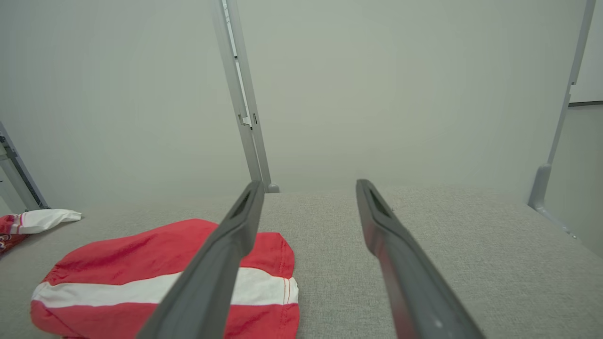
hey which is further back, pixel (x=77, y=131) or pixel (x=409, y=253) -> pixel (x=77, y=131)
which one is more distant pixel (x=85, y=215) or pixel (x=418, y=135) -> pixel (x=418, y=135)
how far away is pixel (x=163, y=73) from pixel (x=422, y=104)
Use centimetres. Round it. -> 85 cm
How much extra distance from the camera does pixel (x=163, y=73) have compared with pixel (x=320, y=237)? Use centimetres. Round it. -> 41 cm
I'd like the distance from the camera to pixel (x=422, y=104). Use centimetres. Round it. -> 72 cm
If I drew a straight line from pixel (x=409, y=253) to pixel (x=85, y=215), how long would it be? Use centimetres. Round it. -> 73 cm
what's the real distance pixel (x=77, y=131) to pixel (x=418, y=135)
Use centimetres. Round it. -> 126 cm
